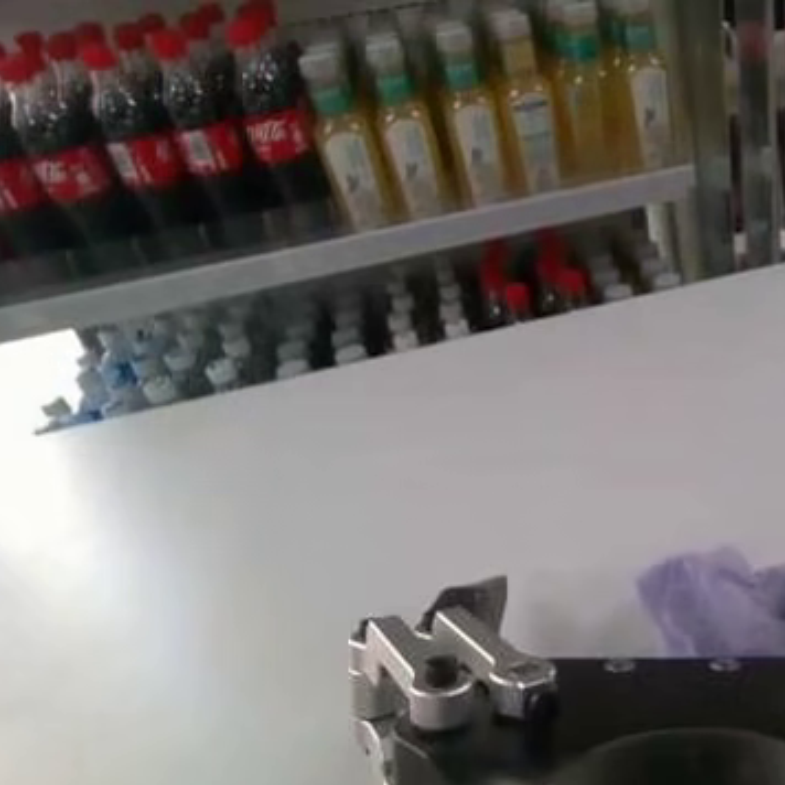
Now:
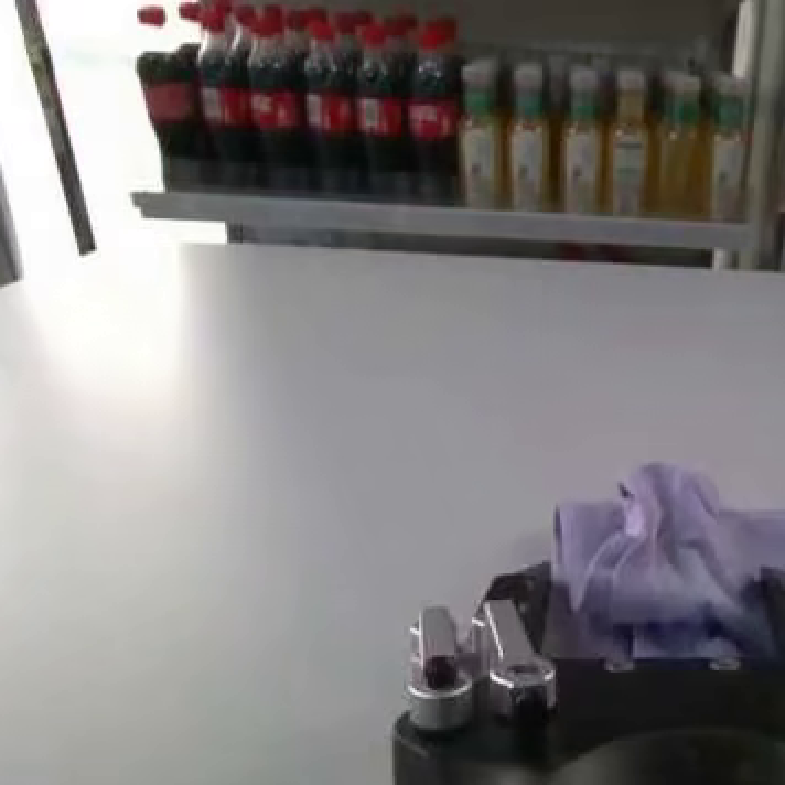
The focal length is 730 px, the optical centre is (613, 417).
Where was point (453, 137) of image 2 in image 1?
[312, 152]
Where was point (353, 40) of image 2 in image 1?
[146, 57]
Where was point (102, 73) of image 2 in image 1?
out of view
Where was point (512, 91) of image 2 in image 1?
[369, 74]
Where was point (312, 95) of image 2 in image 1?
[114, 145]
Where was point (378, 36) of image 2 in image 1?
[175, 44]
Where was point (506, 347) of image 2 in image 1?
[538, 560]
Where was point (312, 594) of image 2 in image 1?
out of view
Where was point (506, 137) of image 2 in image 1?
[378, 134]
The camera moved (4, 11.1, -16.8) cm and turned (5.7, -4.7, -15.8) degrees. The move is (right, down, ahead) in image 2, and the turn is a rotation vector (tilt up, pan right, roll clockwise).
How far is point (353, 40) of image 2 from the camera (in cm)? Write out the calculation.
In image 1: (146, 57)
Lens distortion: small
With the camera's turn undone = (146, 57) rotated by (-5.7, 4.7, 15.8) degrees = (339, 61)
Shift in y = 61 - 40 = 21 px
Pixels from centre = 61 - 417 = -356 px
Depth = (focal length * move down - pixels from centre * move ahead) / shift = (730 * 11.1 - (-356) * (-16.8)) / 21 = (8103 - 5980.8) / 21 = 2122.2 / 21 = 101.1 cm
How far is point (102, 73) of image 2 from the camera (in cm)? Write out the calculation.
In image 1: out of view, so can't triangulate
Depth by eye ≈ 153.4 cm
